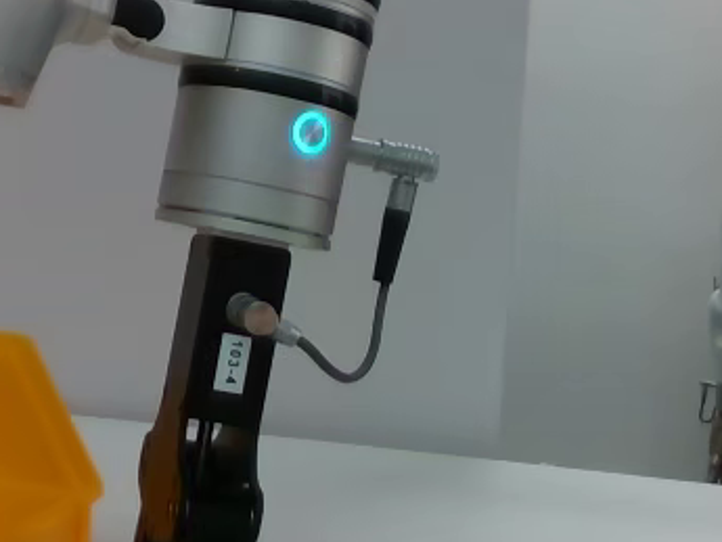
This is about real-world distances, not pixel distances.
Distance (the point at (559,222), the point at (373,231)) ... 170 centimeters
the point at (396,377) to the point at (693,281) dist ... 172 centimeters
the point at (434,103) distance from lens ... 79 centimeters
estimated depth of the point at (559,222) ... 247 centimeters
range to the point at (628,478) ... 77 centimeters
